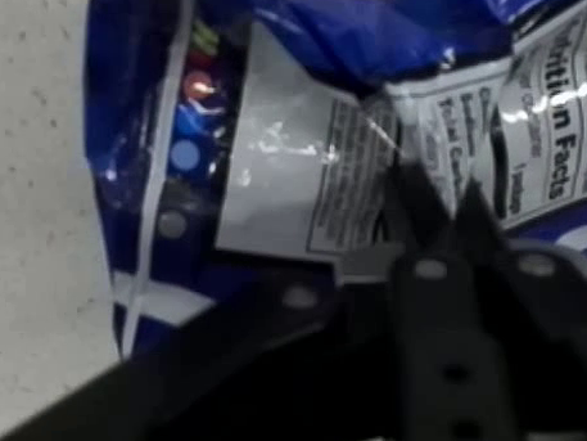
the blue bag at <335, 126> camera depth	158 mm
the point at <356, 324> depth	128 mm
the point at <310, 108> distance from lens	156 mm
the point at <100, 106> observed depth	161 mm
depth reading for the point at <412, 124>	158 mm
